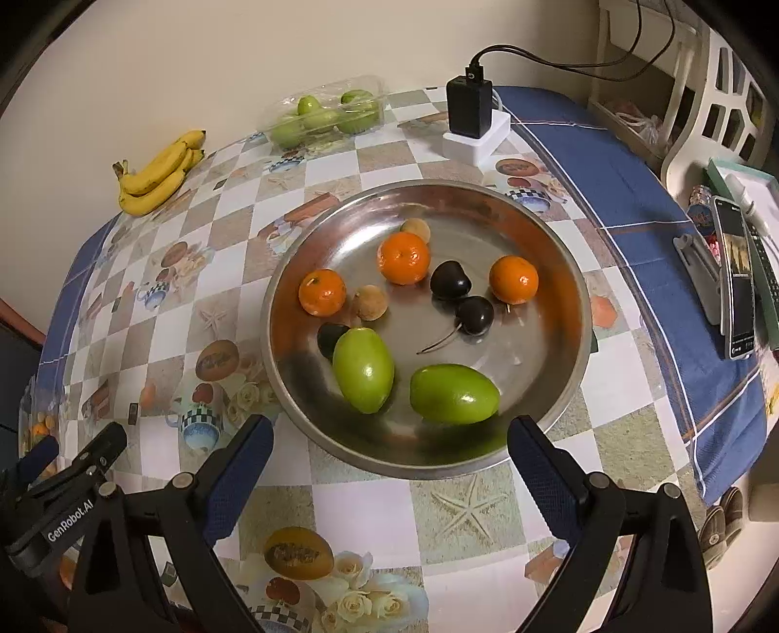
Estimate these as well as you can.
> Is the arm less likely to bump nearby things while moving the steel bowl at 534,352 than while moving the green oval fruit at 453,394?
no
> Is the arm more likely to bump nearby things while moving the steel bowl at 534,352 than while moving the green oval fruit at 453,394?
yes
